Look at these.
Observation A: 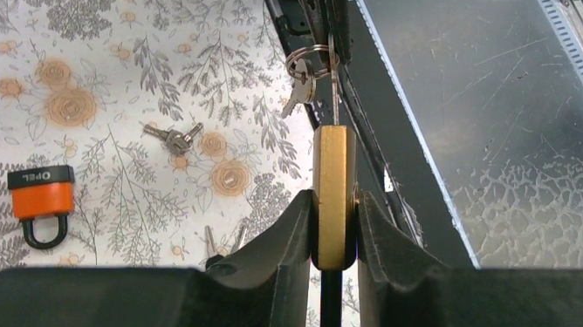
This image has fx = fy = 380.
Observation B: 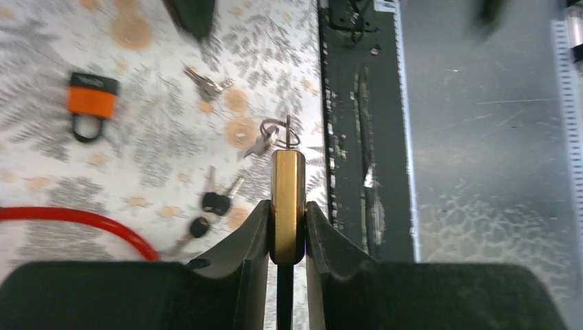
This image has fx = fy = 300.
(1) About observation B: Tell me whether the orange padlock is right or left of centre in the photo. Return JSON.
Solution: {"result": "left"}
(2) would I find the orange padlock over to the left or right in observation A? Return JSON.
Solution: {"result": "left"}
